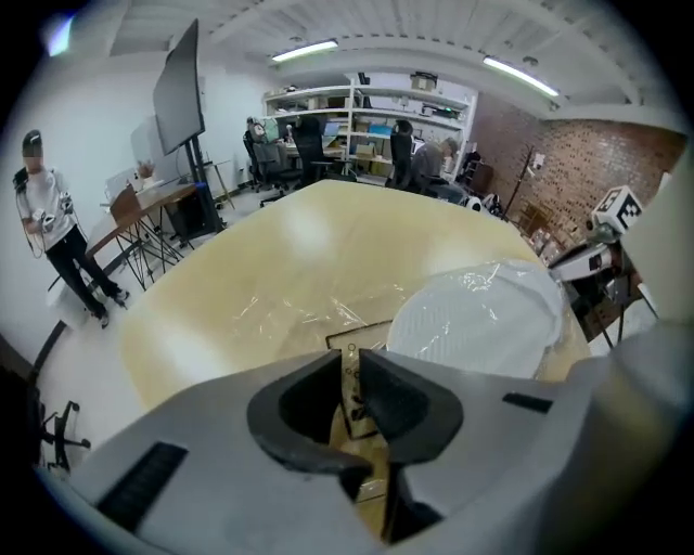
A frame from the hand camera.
Give me the range from the camera to the spot at 425,155. Report lengths in centimeters.
approx. 149.8 centimeters
As seen in the photo, which lies farther from the camera: the spot at 350,263 or the spot at 413,229?
the spot at 413,229
what is distance of the spot at 240,180 to the camera
Report lengths in centimeters.
approx. 263.7 centimeters
What's the depth of the spot at 219,283 in this frame? Report lengths in centimeters.
approx. 15.1 centimeters
I want the one farther from the camera, the spot at 453,234 or the spot at 256,361.
the spot at 453,234
How far would I have to move to get from the spot at 256,361 to the spot at 240,180 in a straight line? Report lengths in centimeters.
approx. 378.1 centimeters
